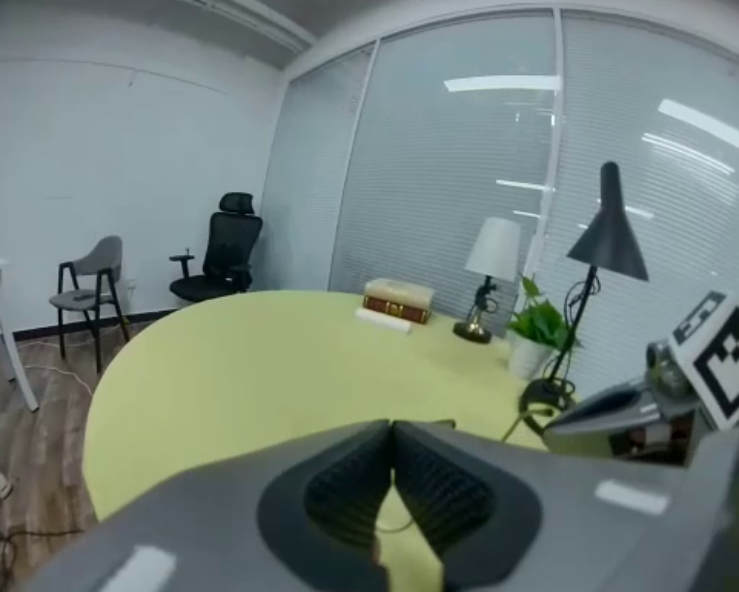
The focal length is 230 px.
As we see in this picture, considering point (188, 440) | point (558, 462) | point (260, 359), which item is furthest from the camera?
point (260, 359)

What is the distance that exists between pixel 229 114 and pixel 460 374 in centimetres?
265.9

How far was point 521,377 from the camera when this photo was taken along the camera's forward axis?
1.515ft

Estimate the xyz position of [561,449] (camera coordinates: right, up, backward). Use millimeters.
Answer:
(157, -128, -133)

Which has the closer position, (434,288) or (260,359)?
(260,359)

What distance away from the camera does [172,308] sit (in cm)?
186.4

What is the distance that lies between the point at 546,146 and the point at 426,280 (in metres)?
0.783

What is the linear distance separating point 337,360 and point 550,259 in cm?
86.3

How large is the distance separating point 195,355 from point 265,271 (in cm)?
187.5

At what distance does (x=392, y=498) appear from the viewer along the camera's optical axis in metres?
0.182

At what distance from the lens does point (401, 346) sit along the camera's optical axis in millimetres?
541

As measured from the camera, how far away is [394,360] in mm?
471

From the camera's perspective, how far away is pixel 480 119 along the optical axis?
83.6 centimetres

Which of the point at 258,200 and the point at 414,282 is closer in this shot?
the point at 414,282

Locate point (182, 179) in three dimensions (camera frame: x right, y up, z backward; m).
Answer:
(-1.633, 1.016, -1.600)

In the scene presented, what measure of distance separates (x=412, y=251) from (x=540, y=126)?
31.49 inches

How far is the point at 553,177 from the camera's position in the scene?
68.1 centimetres

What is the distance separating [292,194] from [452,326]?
160.1 cm

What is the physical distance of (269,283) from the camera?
6.653ft

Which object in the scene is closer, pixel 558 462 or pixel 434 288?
pixel 558 462

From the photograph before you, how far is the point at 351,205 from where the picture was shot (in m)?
1.341

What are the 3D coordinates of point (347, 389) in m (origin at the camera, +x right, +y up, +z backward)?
(-0.035, -0.149, -0.350)

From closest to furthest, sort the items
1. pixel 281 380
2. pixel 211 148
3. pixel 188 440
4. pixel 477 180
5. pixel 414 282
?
pixel 188 440 < pixel 281 380 < pixel 477 180 < pixel 414 282 < pixel 211 148
